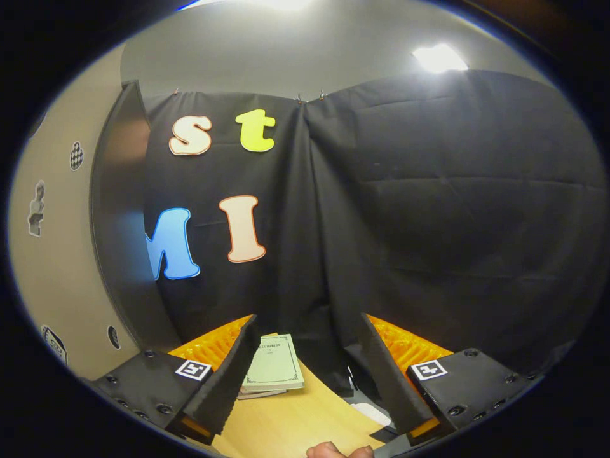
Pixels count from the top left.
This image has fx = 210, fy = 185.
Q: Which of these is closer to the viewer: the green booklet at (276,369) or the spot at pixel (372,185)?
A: That would be the green booklet at (276,369).
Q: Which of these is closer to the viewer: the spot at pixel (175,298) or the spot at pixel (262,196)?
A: That would be the spot at pixel (175,298).
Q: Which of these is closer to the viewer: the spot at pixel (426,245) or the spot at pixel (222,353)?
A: That would be the spot at pixel (222,353).
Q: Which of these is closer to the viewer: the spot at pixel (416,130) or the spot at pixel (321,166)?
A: That would be the spot at pixel (416,130).
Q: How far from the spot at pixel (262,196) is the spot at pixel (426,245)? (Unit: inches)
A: Estimated: 25.7 inches.
